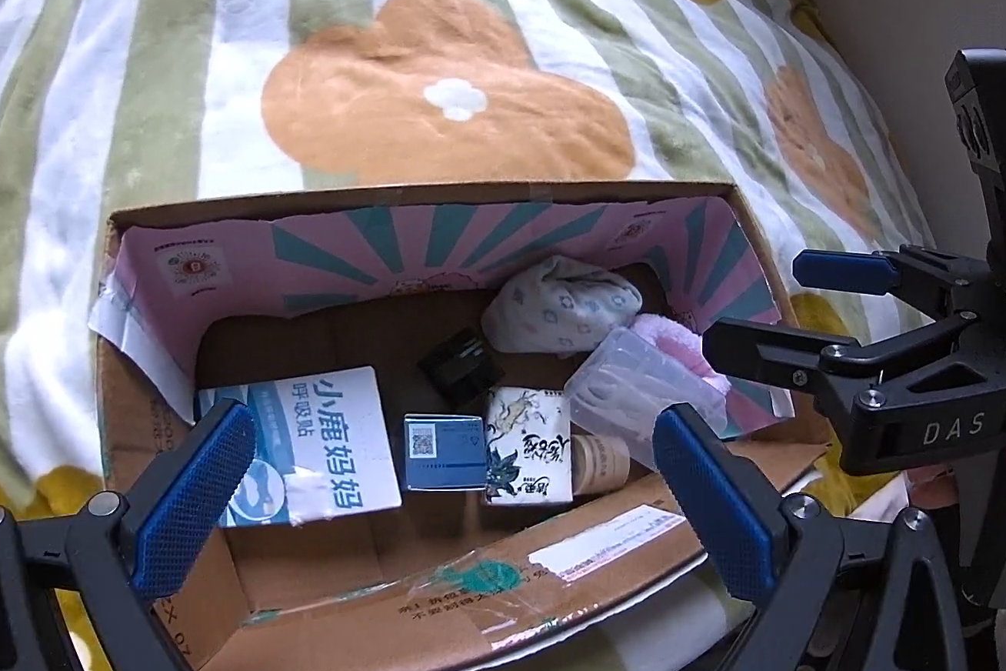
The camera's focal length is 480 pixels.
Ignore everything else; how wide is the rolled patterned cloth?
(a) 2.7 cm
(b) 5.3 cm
(b)
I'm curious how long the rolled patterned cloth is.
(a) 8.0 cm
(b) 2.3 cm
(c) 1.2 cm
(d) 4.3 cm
(a)
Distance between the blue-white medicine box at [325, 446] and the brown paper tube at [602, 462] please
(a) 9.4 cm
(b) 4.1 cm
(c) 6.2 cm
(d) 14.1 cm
(d)
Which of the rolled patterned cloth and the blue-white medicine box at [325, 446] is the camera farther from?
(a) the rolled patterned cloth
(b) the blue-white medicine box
(a)
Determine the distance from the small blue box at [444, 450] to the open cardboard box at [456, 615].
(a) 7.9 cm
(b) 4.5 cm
(a)
